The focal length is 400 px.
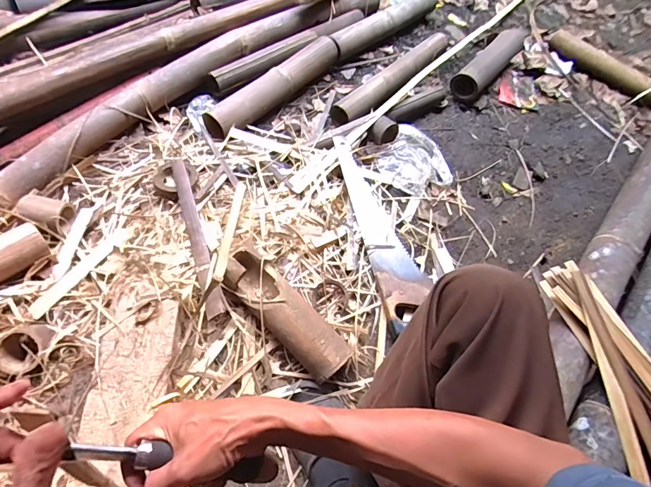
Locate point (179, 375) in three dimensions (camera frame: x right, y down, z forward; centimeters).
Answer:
(-24.8, 22.4, 67.2)

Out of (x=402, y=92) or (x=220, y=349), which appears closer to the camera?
(x=220, y=349)

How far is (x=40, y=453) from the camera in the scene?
23.3 cm

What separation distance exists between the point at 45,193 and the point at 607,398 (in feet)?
3.626

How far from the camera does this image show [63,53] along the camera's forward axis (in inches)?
39.75

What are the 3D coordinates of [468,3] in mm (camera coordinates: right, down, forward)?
(521, -876, 1449)

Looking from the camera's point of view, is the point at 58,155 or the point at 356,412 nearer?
the point at 356,412

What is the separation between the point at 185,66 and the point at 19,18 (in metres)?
0.413

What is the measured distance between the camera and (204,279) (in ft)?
2.395

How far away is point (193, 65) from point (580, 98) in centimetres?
117.8

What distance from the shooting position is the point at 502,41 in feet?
4.016

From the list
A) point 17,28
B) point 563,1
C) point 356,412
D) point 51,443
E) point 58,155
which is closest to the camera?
point 51,443

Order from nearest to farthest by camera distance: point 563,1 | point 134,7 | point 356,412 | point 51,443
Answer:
point 51,443, point 356,412, point 134,7, point 563,1

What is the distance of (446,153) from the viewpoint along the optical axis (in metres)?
1.060

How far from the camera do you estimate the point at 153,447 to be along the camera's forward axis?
0.339m

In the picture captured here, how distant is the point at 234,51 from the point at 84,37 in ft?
1.279

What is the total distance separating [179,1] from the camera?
44.11 inches

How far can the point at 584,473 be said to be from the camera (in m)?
0.278

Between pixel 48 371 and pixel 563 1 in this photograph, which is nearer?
pixel 48 371

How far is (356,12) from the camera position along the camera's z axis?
1216mm

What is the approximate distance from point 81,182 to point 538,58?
1.374m

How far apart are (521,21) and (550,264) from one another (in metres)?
1.013

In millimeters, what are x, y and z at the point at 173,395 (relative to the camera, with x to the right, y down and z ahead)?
(-247, 247, 645)
